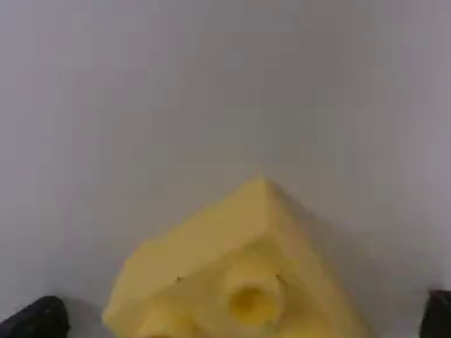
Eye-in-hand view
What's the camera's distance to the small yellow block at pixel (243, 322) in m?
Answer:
0.071 metres
